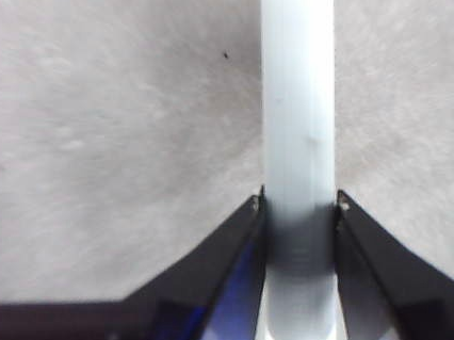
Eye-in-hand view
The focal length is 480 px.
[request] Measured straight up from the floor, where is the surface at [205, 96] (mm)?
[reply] Its height is 0 mm.
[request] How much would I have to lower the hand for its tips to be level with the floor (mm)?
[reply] The drop is 169 mm.
